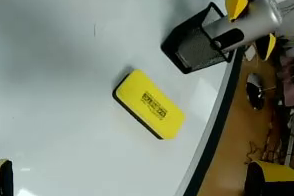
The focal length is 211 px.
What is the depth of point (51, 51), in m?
0.27
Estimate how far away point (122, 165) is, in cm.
27.5
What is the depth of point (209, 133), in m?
0.36
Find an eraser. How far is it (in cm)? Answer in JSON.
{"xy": [148, 103], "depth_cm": 29.5}
